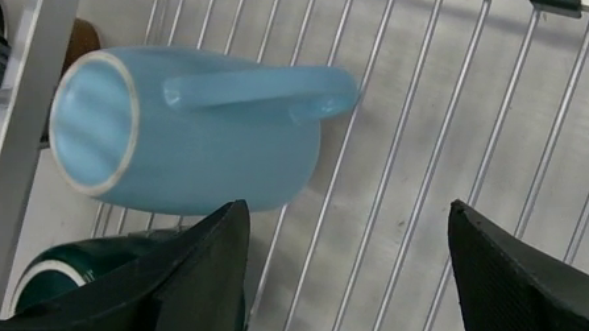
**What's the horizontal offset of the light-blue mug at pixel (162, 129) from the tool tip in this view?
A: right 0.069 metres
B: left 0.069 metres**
B

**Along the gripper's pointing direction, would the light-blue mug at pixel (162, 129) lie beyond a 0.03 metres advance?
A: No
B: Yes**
B

